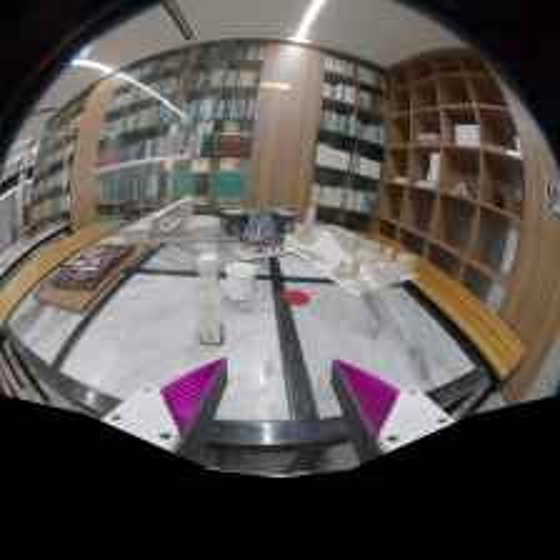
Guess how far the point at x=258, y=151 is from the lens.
217.3 centimetres
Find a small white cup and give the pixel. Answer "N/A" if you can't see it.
x=241, y=286
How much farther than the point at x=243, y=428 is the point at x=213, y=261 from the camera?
10.5 centimetres
